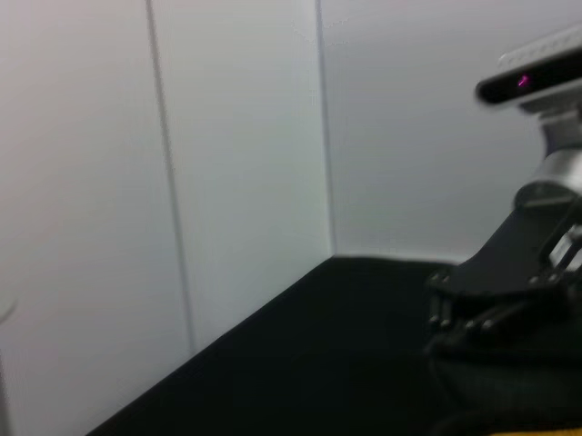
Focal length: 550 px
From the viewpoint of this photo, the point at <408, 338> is 0.60 metres away.
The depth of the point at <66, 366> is 0.45 metres.
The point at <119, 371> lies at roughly 0.50 metres from the camera.
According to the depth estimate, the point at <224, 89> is 0.63 metres from the camera.
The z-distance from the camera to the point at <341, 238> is 0.90 metres.
